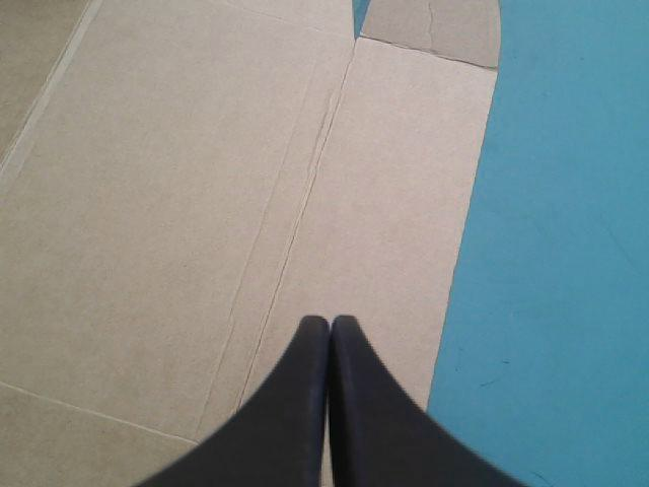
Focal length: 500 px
How far is the surface at column 490, row 456 from me, looking through this camera? Use meters. Number only. Answer: 0.267
How far away from the viewer does the spot near column 204, row 183 sit? Use meters. Number only. Answer: 0.312
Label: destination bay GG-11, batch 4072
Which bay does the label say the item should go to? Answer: Bay GG-11
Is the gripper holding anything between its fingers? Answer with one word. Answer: No
Tell me how far into the scene the spot near column 568, row 255 sits, measured from the camera. Use meters. Number only. Answer: 0.304
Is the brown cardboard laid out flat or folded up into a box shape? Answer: The cardboard is laid out flat.
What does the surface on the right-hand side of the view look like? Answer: It is a plain blue surface with a few faint marks on it.
